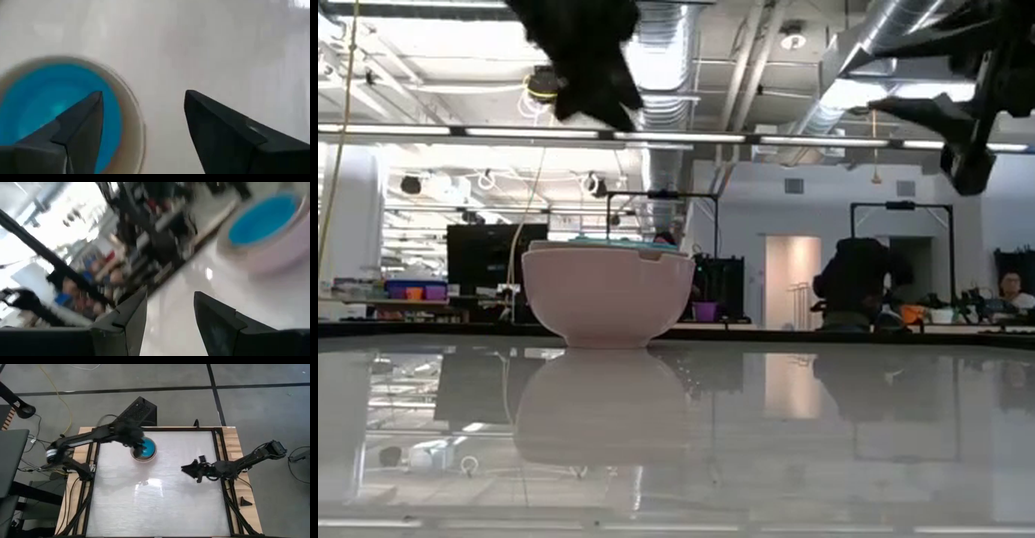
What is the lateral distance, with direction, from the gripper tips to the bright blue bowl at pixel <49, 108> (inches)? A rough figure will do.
left 4 inches

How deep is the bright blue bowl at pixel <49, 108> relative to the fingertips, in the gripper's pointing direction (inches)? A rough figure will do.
approximately 5 inches

